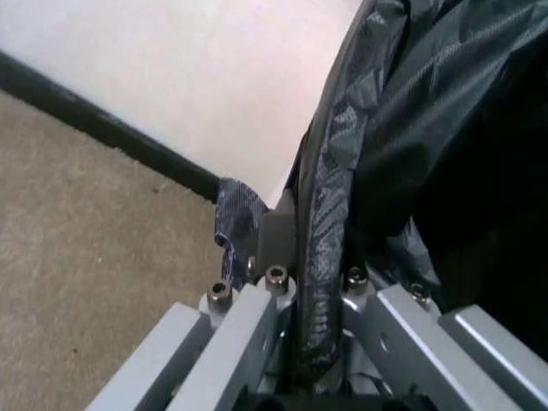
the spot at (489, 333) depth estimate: 7 centimetres
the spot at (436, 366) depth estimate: 6 centimetres
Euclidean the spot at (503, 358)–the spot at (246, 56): 36 centimetres
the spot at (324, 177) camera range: 9 centimetres
